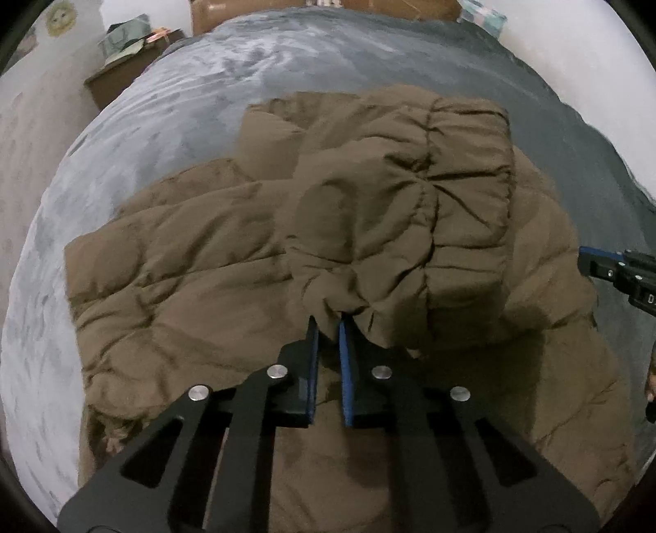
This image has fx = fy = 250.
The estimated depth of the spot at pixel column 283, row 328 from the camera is 13.0 cm.
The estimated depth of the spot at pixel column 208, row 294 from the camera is 13.3 cm.
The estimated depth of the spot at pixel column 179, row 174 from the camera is 18.6 cm.
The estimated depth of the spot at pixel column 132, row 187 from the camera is 23.9 cm.
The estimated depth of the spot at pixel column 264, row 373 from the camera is 7.5 cm.
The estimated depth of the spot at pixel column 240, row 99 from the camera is 33.4 cm.
